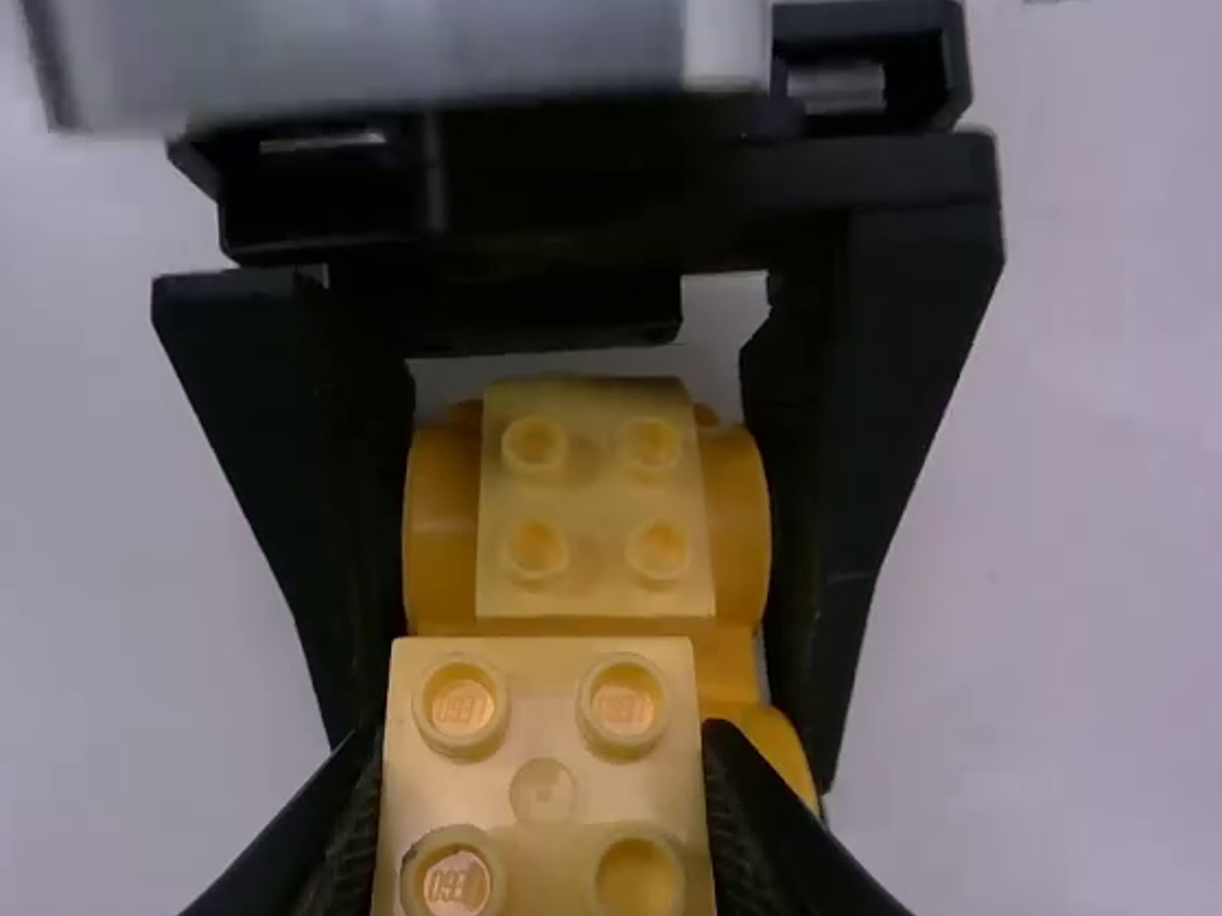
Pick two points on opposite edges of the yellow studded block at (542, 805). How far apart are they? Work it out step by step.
Physical span ≈ 3.2 cm
Edges: (381, 805), (702, 805)
Apparent span = 702 - 381 = 321 px
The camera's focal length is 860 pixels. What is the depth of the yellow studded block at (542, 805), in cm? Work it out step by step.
Depth = focal length · physical span / apparent span = 860 · 3.2 / 321 = 8.6 cm
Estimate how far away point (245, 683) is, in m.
0.15
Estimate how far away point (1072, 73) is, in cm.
24.2
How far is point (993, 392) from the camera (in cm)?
18.3
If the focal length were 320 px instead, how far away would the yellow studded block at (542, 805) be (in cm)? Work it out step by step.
Depth = focal length · physical span / apparent span = 320 · 3.2 / 321 = 3.2 cm
